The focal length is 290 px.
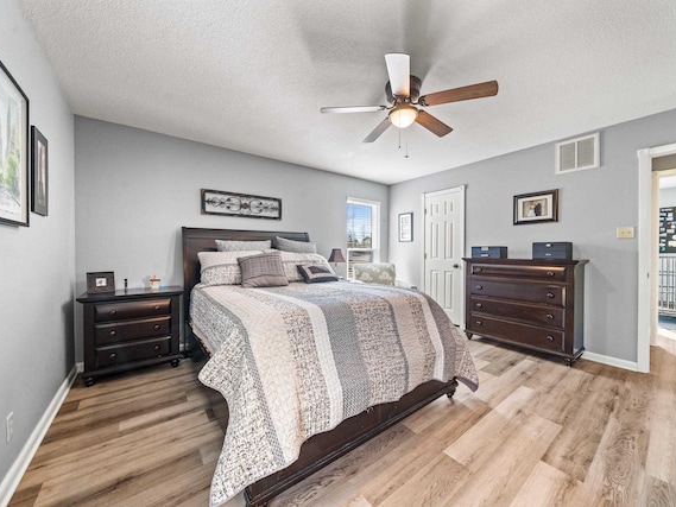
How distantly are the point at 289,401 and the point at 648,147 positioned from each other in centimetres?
386

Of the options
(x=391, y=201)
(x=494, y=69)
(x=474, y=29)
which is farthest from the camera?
(x=391, y=201)

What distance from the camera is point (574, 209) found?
3.14 m

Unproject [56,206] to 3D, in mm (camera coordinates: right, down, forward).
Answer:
(-2131, -360, 2229)

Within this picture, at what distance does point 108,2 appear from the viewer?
5.05 feet

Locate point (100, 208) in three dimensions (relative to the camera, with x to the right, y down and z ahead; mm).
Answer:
(-2354, -448, 2906)

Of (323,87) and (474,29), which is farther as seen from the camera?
(323,87)

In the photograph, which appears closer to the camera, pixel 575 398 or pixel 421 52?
pixel 421 52

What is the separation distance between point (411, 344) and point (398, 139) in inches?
92.1

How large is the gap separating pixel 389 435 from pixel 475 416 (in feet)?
2.22

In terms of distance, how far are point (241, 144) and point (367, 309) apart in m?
2.69

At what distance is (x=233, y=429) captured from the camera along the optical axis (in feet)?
4.14

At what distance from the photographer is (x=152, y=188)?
10.4 ft

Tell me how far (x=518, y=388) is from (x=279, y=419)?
2.12 metres

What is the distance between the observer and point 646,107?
249cm

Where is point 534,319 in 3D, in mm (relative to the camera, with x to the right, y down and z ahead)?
(2150, 728, 3062)

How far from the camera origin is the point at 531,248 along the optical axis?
3468mm

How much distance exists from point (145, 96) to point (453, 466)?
3476 millimetres

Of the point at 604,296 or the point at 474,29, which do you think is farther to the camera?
the point at 604,296

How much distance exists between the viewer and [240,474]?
1203mm

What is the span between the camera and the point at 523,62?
1906 millimetres

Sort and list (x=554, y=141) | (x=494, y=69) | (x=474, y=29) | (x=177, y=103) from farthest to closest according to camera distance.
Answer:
(x=554, y=141) → (x=177, y=103) → (x=494, y=69) → (x=474, y=29)

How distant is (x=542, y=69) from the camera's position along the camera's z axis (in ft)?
6.48
